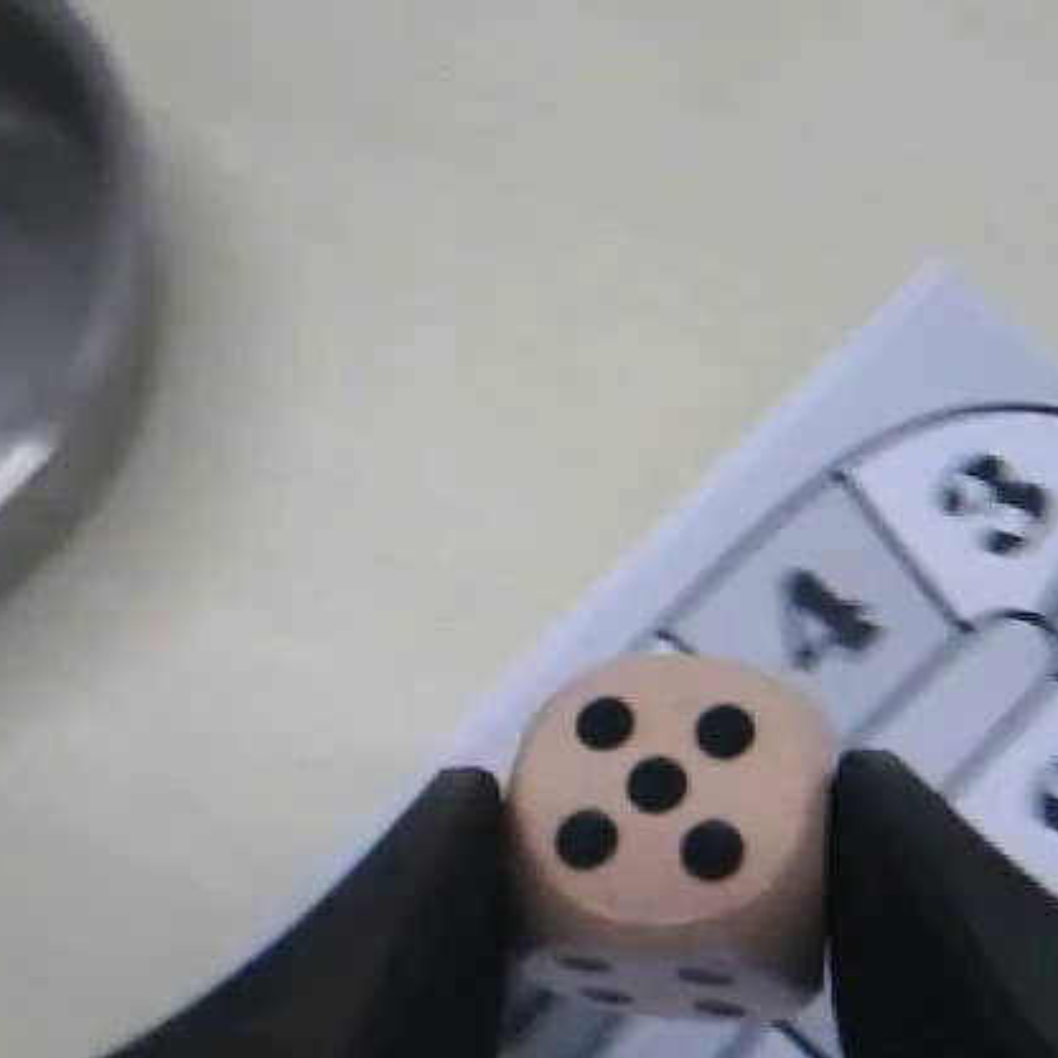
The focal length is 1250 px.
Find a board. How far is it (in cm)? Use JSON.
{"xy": [1016, 596], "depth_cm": 25.8}
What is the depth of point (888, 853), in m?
0.095
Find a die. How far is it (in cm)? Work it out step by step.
Location: (665, 794)
Edge pixels: (510, 825), (824, 844)
Apparent size = √((824 − 510)² + (844 − 825)²) = 315 px
Actual size ≈ 2.7 cm
Distance from the camera = focal length × actual size ÷ apparent size = 1250 × 2.7 ÷ 315 = 10.7 cm
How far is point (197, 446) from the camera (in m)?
0.281
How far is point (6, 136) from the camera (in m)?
0.306
